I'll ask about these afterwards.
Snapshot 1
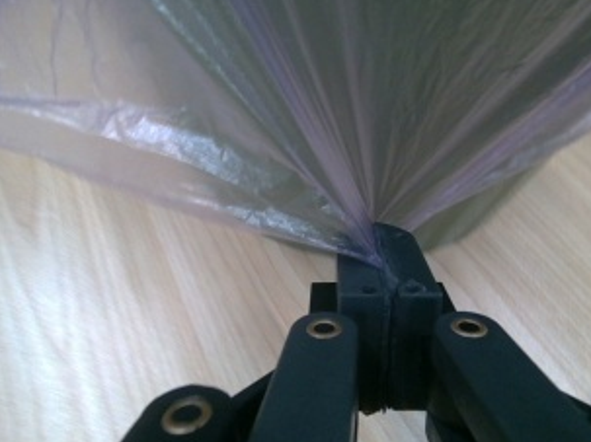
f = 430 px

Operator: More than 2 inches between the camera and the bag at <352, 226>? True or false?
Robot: True.
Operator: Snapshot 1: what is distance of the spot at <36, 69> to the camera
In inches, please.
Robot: 7.6
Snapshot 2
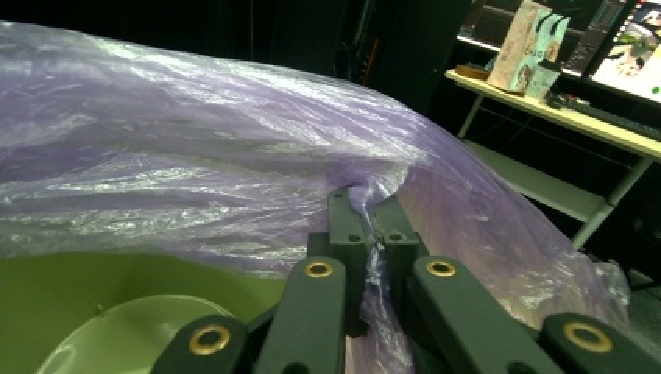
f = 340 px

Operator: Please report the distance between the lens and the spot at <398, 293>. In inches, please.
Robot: 3.1
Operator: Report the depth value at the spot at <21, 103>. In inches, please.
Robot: 5.4
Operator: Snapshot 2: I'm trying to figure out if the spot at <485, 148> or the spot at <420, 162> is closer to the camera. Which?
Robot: spot at <420, 162>
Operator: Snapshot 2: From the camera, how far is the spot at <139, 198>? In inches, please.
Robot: 4.6
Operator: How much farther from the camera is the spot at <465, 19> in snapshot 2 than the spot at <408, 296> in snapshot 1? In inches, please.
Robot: 54.2
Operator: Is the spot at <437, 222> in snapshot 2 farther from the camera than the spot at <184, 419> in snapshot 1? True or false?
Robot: True.
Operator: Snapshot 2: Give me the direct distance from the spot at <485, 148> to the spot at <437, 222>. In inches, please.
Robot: 74.6
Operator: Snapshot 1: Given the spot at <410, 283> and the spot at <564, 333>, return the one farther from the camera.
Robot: spot at <564, 333>
